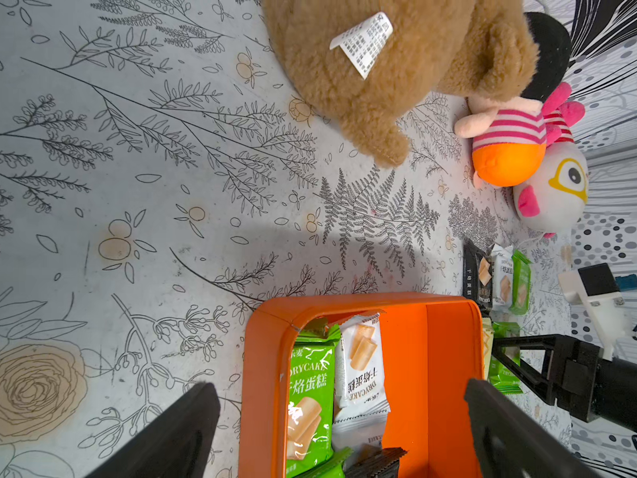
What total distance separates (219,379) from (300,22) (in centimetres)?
20.7

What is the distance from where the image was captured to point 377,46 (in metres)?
0.14

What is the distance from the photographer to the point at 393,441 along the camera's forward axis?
0.23 m

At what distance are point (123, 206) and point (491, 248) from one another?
38.8cm

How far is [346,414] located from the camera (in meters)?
0.20

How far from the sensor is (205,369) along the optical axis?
0.16m

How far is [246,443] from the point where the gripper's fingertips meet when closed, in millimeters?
100

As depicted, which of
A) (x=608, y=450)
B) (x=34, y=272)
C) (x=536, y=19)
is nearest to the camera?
(x=34, y=272)

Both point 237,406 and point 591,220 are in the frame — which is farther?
point 591,220

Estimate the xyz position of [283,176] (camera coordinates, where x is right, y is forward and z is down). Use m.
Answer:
(-0.024, 0.198, -0.043)

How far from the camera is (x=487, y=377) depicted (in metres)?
0.31

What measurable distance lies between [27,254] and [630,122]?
86.7cm

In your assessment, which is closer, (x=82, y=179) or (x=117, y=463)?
(x=117, y=463)

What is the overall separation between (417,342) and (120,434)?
9.01 inches

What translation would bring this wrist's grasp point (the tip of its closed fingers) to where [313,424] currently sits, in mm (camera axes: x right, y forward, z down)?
(-9, 66, 53)

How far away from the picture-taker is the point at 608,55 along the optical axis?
1.300ft

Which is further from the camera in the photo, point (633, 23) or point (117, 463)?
point (633, 23)

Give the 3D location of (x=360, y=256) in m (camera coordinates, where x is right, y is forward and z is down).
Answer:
(0.037, 0.232, 0.014)

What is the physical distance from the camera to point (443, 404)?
0.25 m

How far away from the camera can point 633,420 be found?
8.52 inches

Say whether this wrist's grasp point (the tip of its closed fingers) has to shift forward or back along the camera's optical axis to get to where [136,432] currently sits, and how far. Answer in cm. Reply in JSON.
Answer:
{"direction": "back", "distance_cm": 2.3}

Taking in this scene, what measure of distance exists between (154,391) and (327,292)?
119 millimetres

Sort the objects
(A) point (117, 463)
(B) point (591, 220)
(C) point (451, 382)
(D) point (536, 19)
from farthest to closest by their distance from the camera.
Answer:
(B) point (591, 220), (D) point (536, 19), (C) point (451, 382), (A) point (117, 463)

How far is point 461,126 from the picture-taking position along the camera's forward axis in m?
0.31

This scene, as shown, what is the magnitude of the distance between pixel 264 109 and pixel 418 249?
0.619 ft

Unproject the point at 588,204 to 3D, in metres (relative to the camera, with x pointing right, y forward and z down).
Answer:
(0.645, 0.599, -0.078)

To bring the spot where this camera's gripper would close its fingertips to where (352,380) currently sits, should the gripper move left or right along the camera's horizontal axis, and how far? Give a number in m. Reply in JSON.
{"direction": "right", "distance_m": 0.019}
